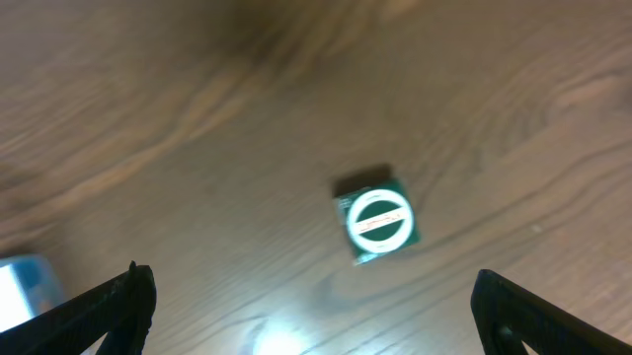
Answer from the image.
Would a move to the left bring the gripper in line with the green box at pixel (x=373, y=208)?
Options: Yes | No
No
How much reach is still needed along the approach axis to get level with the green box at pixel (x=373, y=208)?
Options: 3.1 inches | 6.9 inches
6.9 inches
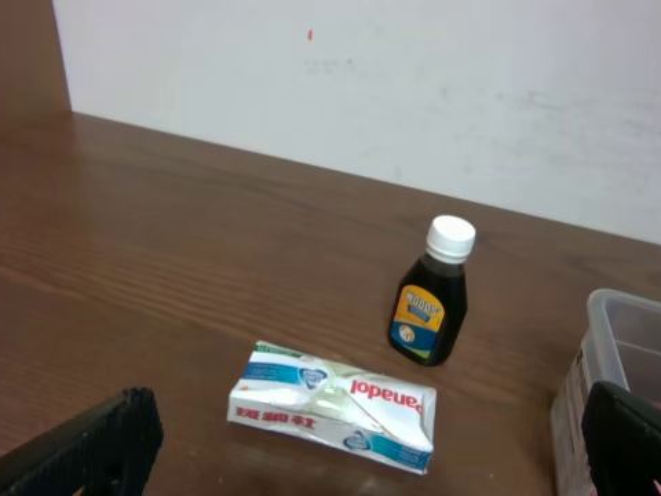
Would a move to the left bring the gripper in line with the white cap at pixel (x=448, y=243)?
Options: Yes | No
No
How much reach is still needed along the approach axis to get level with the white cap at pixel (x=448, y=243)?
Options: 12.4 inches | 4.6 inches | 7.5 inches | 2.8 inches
7.5 inches
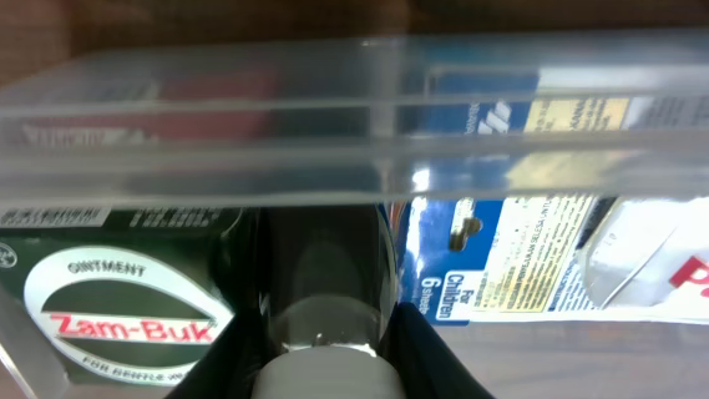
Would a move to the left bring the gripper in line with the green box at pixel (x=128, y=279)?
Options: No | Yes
Yes
